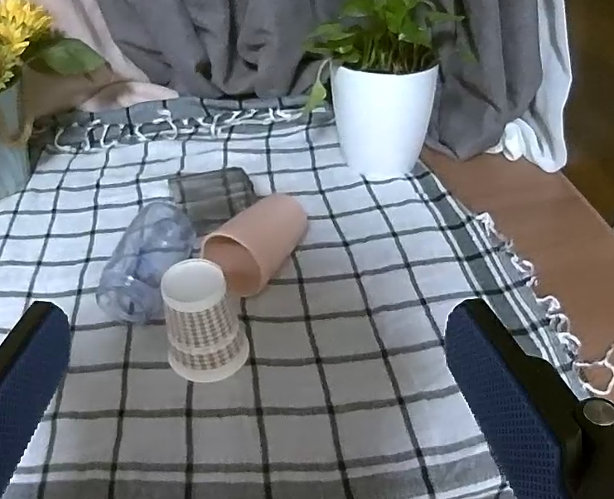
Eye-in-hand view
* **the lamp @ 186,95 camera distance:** not in this picture
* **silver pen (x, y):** no silver pen visible
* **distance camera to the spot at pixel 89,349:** 45 cm
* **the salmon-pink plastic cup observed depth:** 48 cm
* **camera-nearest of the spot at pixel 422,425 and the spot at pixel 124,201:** the spot at pixel 422,425
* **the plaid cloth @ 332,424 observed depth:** 40 cm
